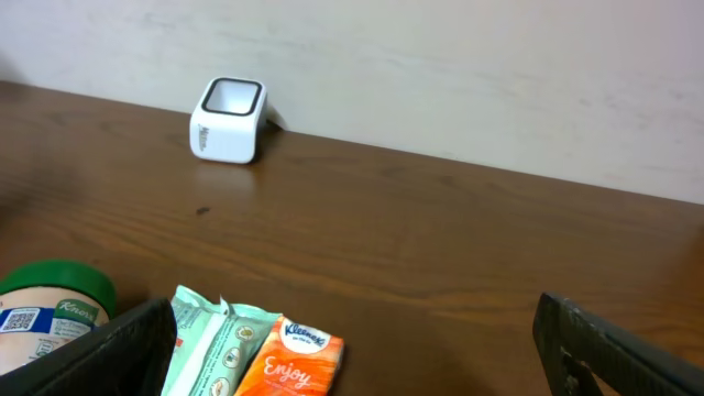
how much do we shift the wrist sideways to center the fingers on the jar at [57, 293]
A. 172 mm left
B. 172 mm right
A.
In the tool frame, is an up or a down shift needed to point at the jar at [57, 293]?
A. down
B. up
A.
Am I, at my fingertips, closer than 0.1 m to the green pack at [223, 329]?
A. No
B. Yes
A.
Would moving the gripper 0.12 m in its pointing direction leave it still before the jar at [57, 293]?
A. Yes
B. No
B.
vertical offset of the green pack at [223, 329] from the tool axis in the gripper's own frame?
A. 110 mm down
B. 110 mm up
A.
